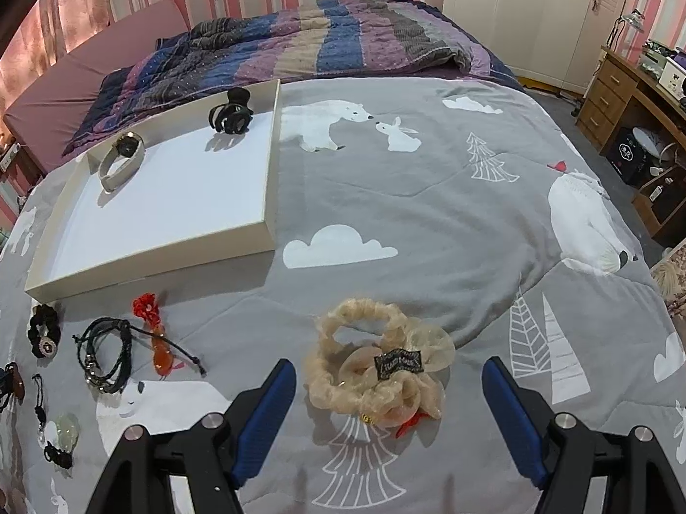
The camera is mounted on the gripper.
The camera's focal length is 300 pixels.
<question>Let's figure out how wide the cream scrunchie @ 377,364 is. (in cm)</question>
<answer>7 cm</answer>
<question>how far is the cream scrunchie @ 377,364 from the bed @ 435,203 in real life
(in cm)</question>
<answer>14 cm</answer>
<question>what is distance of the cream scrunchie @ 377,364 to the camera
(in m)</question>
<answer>0.16 m</answer>
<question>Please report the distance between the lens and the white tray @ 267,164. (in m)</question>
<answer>0.21 m</answer>
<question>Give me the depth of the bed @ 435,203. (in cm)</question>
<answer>24 cm</answer>
